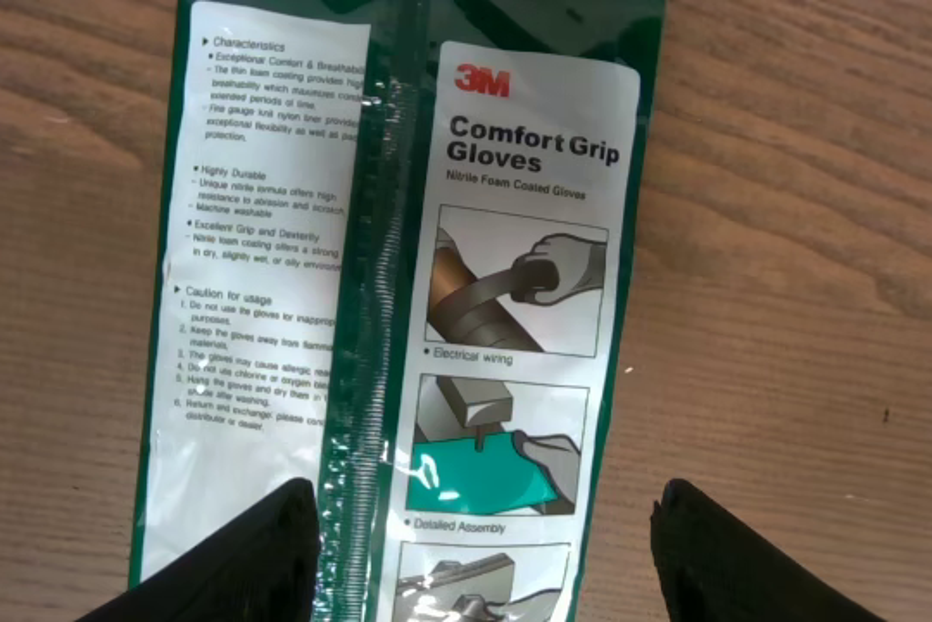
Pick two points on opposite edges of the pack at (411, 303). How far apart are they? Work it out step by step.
Physical size: about 13.3 cm
Endpoints: (157, 282), (620, 321)
Apparent size = sqrt((620 - 157)^2 + (321 - 282)^2) = 465 px
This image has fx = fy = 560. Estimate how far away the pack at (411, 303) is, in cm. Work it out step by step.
Distance = focal length * physical size / apparent size = 560 * 13.3 / 465 = 16.0 cm
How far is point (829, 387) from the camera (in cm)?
19.5
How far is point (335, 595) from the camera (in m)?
0.157
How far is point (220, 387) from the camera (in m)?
0.155
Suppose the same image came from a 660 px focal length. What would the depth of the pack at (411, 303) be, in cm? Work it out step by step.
Distance = focal length * physical size / apparent size = 660 * 13.3 / 465 = 18.9 cm
